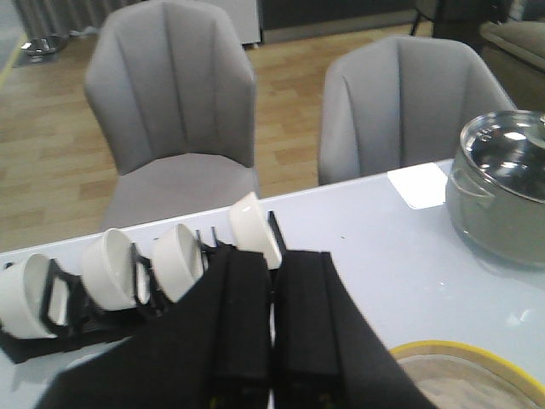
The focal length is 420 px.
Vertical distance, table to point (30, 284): 9.6 centimetres
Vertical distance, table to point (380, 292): 0.0 centimetres
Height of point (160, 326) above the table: 46.8 centimetres
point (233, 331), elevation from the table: 46.3 centimetres
